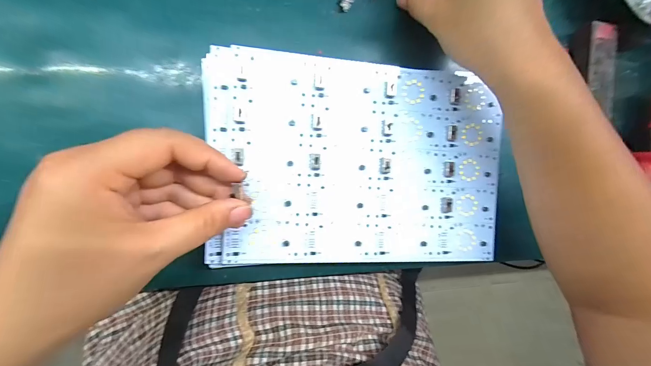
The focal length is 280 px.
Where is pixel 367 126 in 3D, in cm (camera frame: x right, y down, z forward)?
(3.5, -4.8, 23.4)

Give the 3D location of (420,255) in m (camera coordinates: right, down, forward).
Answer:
(0.084, 0.065, 0.248)

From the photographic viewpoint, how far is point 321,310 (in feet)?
0.85

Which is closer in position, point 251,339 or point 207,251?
point 207,251

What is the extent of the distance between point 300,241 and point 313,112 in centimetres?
10.4

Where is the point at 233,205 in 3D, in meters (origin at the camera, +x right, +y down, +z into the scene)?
(-0.055, 0.014, 0.166)

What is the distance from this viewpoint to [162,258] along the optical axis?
14.1cm

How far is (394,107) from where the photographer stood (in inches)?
9.36

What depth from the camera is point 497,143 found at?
25.8 centimetres

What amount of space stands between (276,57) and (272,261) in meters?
0.16

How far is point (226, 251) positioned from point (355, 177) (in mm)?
118

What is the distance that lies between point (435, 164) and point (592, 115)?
0.341 feet

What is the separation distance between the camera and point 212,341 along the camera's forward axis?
237 mm

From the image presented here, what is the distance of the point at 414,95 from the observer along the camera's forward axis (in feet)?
0.79

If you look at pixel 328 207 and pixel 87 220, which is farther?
pixel 328 207

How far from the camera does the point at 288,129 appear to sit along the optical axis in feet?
0.73

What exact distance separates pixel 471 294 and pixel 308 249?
3.912 ft

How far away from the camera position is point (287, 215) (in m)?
0.22

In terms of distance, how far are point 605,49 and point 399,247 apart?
285 millimetres

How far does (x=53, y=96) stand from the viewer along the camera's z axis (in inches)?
8.23

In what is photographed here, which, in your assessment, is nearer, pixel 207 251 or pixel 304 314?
pixel 207 251
